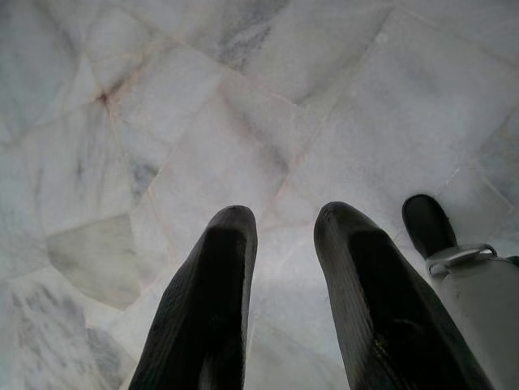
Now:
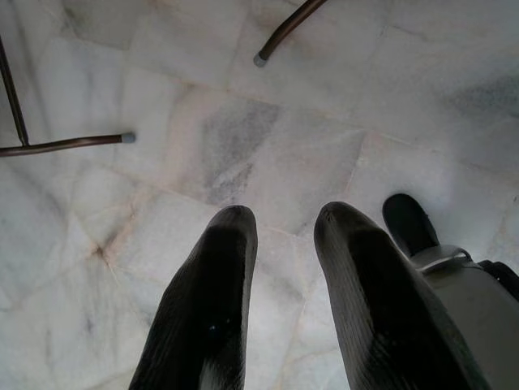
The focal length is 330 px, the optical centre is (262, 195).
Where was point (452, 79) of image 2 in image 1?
out of view
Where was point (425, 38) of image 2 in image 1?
out of view
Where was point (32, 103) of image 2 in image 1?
out of view
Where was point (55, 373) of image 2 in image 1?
[40, 211]
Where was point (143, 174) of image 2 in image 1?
[161, 24]
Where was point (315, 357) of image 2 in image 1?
[286, 228]
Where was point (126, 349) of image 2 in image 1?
[109, 197]
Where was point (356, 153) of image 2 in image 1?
[378, 28]
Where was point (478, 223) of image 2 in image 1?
[482, 118]
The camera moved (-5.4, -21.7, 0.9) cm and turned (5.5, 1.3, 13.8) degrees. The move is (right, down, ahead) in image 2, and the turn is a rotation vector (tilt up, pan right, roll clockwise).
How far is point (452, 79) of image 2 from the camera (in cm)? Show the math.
Match in image 1: out of view, so can't triangulate
Depth ≈ 60.0 cm
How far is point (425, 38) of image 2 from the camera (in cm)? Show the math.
Match in image 1: out of view, so can't triangulate
Depth ≈ 61.3 cm
